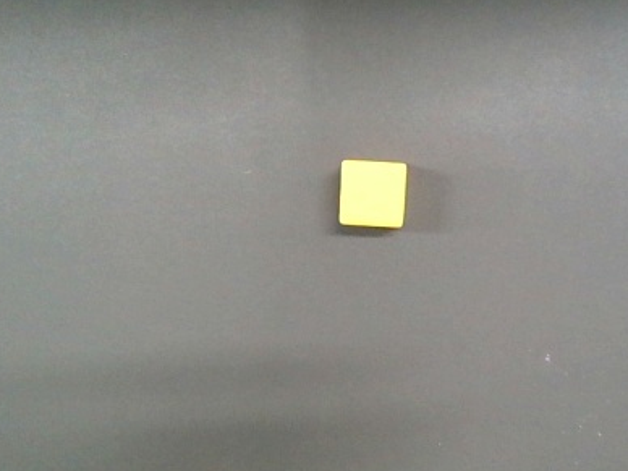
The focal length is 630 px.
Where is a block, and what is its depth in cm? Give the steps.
Location: (373, 201)
Opposite edges: (371, 227), (375, 161)
Apparent size = √((375 − 371)² + (227 − 161)²) = 66 px
True size ≈ 5.2 cm
Distance from the camera = focal length × true size / apparent size = 630 × 5.2 / 66 = 49.6 cm
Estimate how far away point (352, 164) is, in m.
0.488
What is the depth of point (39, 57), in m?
0.530
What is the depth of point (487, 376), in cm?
56.3
